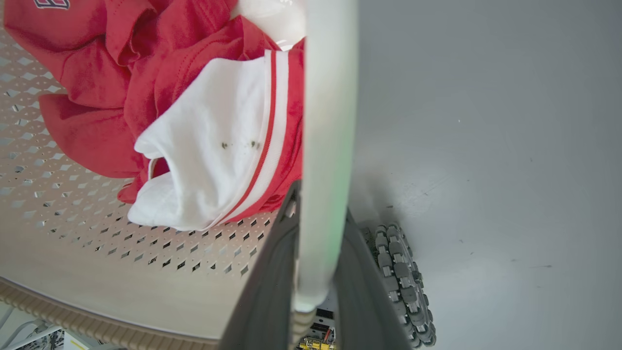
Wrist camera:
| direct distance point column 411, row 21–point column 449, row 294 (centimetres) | 54.9 |
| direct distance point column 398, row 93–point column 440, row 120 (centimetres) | 9.0 |
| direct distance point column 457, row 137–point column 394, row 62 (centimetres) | 18.2 |
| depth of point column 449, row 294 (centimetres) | 51.9 |
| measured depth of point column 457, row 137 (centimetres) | 43.9 |
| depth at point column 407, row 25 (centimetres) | 37.8 |
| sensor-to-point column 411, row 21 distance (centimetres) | 37.5 |
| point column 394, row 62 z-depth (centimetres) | 40.3 |
